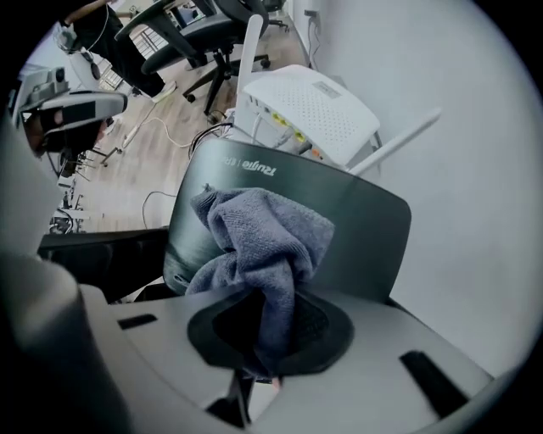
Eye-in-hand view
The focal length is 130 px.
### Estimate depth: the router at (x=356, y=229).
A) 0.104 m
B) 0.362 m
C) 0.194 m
A)

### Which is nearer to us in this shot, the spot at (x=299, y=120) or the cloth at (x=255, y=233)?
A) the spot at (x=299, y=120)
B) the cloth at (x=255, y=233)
B)

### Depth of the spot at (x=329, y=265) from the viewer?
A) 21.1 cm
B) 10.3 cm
B)

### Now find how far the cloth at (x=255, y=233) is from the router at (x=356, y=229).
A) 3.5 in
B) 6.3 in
A)

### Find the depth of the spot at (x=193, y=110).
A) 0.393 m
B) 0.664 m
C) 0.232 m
B)

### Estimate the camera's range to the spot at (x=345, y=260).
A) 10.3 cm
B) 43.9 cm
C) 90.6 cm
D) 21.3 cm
A)

